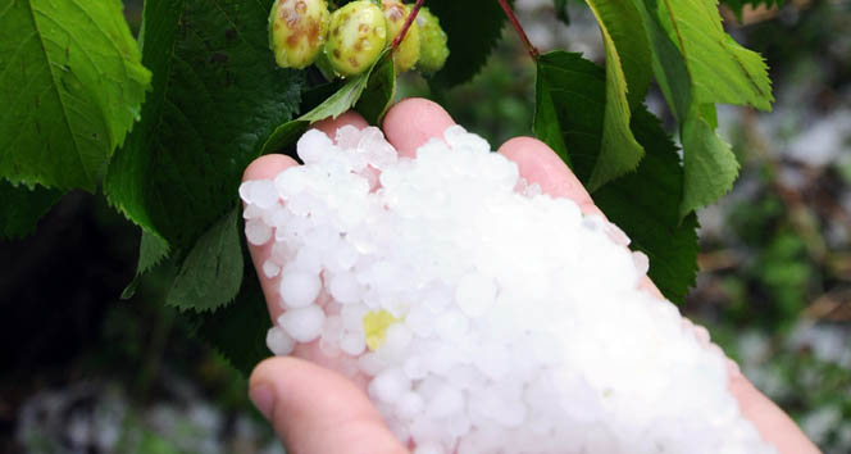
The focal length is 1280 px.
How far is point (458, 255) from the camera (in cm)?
38.5
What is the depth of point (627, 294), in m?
0.380
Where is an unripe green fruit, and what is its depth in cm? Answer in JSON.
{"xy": [431, 42], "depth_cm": 38.7}
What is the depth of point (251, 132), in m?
0.369
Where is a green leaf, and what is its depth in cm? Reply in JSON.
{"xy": [629, 190], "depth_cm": 41.2}
